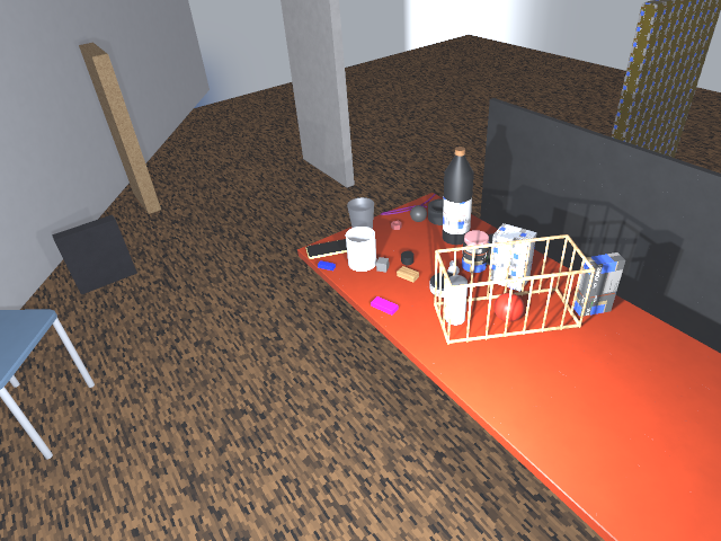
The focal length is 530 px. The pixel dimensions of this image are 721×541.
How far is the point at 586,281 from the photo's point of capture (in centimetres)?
133.1

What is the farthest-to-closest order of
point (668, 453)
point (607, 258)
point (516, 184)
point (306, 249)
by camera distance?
point (516, 184) → point (306, 249) → point (607, 258) → point (668, 453)

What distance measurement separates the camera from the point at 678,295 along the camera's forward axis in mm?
1605

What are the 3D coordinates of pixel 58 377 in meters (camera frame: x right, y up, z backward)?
(-1.472, -0.518, -2.559)

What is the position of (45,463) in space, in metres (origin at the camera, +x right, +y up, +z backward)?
(-1.300, -0.798, -2.171)

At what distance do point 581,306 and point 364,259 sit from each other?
2.029 ft

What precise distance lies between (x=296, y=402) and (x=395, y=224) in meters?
1.010

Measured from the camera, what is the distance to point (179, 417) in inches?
91.10

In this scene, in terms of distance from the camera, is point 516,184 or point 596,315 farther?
point 516,184

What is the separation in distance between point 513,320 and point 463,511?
90.3 centimetres

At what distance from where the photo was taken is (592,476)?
103.5cm

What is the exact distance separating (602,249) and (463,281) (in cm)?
71.7

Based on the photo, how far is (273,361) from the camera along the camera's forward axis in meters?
2.547

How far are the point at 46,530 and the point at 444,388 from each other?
1668 millimetres

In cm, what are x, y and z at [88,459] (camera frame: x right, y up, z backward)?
(-112.5, -78.0, -217.5)

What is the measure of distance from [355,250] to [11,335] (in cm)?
153.5

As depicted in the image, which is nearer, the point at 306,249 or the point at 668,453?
the point at 668,453

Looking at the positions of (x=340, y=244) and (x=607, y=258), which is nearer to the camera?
(x=607, y=258)

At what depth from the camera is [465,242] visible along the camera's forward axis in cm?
152.9

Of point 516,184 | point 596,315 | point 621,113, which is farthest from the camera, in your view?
point 621,113

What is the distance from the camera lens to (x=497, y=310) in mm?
1373

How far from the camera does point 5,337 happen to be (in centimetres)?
211.9

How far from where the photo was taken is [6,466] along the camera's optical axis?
2.175 metres
